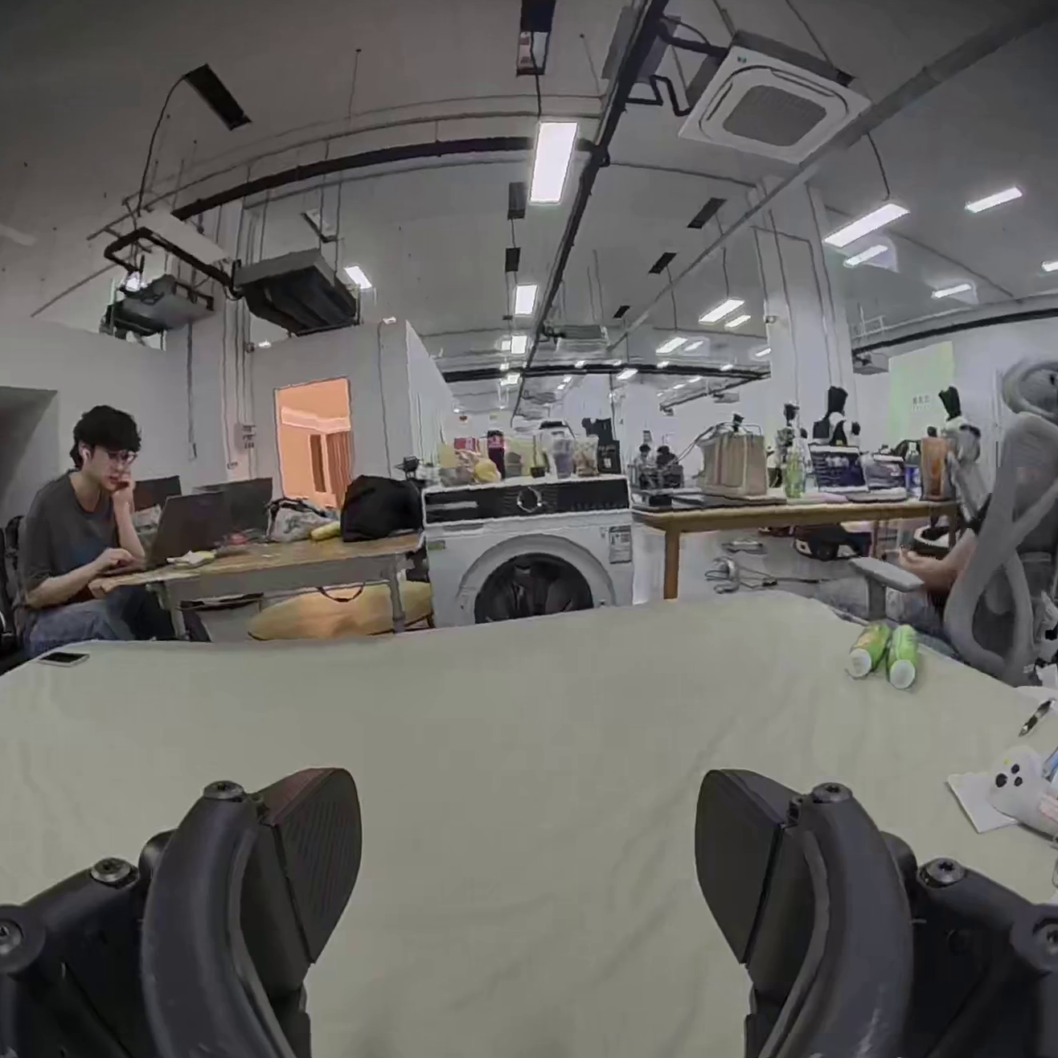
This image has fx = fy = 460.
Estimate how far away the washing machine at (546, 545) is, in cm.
130.8
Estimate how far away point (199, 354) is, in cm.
453.4
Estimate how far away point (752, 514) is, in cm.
122.2
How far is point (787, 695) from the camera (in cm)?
52.9
